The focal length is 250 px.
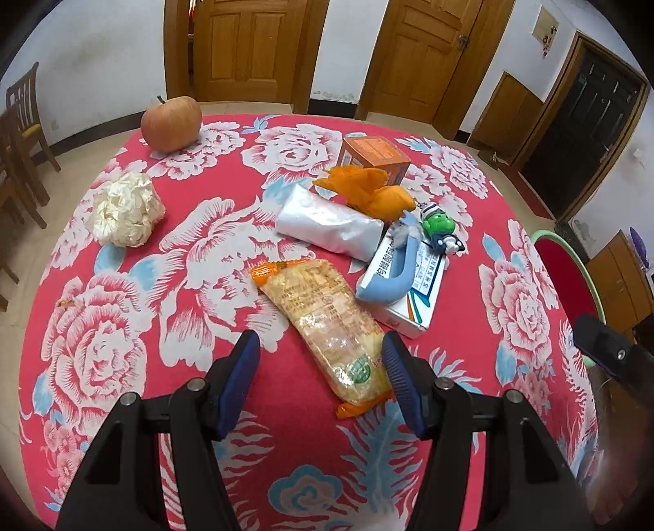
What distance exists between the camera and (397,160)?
191 mm

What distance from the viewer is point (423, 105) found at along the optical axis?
1759 millimetres

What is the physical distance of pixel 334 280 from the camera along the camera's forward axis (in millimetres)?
146

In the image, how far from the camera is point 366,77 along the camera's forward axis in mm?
1323

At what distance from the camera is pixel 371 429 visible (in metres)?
0.117

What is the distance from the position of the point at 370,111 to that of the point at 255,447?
7.271 feet

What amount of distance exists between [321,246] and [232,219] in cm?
7.2

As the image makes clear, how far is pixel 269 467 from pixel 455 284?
18.4cm

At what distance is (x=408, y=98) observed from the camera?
1.687 m

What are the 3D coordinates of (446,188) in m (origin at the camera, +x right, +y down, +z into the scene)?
(0.148, -0.099, 0.267)

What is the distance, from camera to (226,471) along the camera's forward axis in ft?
0.298

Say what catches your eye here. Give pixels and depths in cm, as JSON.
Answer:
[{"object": "green toy", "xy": [440, 230], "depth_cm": 16.9}, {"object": "apple", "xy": [171, 123], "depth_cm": 18.5}, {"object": "white box", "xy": [409, 286], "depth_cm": 13.3}, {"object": "silver packet", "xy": [331, 224], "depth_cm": 16.1}, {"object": "yellow snack wrapper", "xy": [322, 326], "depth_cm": 12.7}, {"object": "orange box", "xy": [373, 157], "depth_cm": 18.5}]

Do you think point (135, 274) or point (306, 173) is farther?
point (306, 173)

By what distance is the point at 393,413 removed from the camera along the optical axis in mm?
124

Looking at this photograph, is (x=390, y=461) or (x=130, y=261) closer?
(x=390, y=461)

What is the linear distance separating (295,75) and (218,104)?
608mm

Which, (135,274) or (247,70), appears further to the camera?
(247,70)

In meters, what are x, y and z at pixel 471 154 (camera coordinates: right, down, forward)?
(1.299, -1.027, 1.766)
